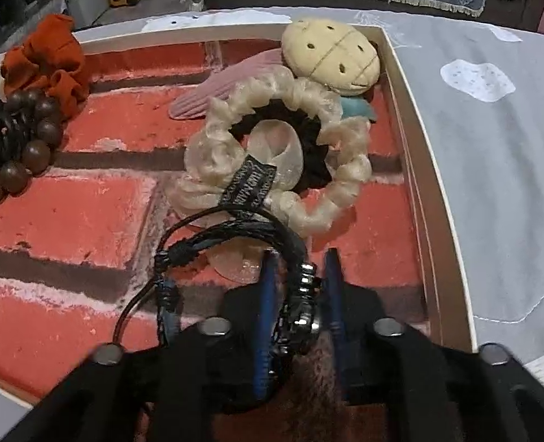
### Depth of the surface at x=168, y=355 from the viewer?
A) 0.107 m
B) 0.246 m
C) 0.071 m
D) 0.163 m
C)

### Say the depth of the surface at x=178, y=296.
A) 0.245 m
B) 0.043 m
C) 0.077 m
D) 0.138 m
D)

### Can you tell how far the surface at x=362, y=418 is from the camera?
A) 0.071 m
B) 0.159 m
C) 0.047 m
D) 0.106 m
D)

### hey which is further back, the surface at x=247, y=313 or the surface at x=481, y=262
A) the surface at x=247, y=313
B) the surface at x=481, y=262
B)

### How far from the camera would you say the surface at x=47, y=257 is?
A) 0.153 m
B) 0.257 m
A)

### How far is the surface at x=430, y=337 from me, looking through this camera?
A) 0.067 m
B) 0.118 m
B)

